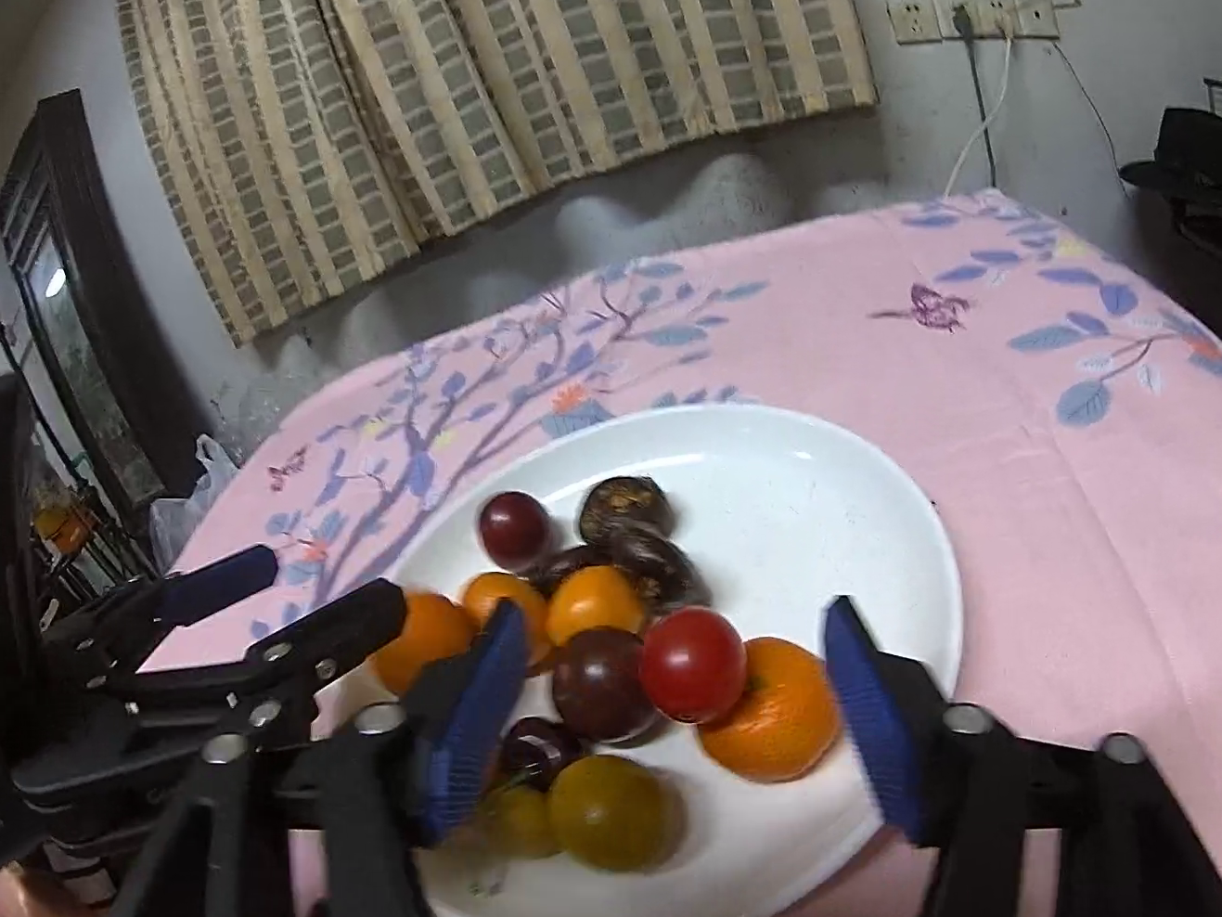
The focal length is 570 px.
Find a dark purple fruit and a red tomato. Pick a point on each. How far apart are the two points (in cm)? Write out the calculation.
Dark purple fruit: at (598, 698), depth ≈ 16.8 cm
Red tomato: at (691, 673), depth ≈ 14.1 cm
Gap across the image ≈ 3.5 cm
Depth gap = 16.8 − 14.1 = 2.7 cm
Distance = √(gap across the image² + depth gap²) = √(3.5² + 2.7²) = 4.4 cm
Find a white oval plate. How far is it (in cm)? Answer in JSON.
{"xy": [794, 514], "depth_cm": 25.0}
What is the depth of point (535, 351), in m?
0.492
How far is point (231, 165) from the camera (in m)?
0.779
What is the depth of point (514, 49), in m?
0.750
